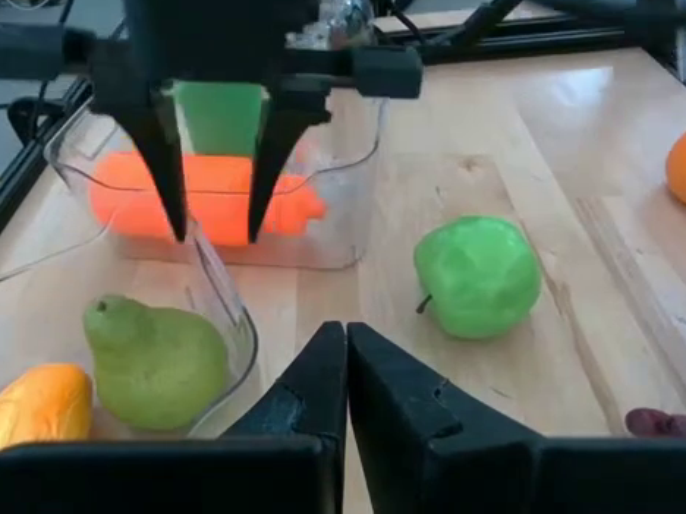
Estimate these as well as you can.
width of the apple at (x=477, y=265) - 0.071 m
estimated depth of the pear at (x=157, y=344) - 0.285 m
